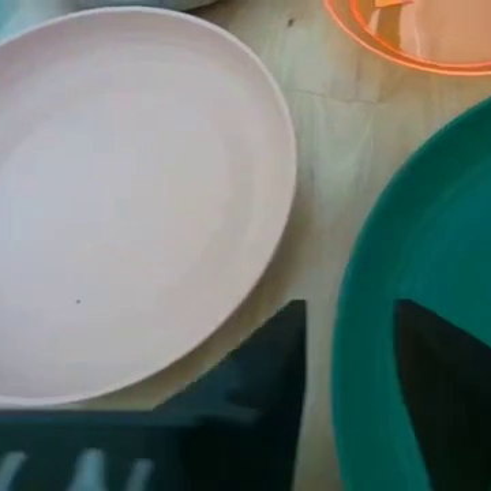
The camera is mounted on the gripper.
Is the pale pink plate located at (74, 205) left or right of the gripper, and by how much? Roughly is fine. Say it as you would aloud.
Answer:
Thirteen centimetres to the left
remaining TCP advance to the pale pink plate? Roughly is fine. Say it as you would aloud.
Answer:
Thirteen centimetres
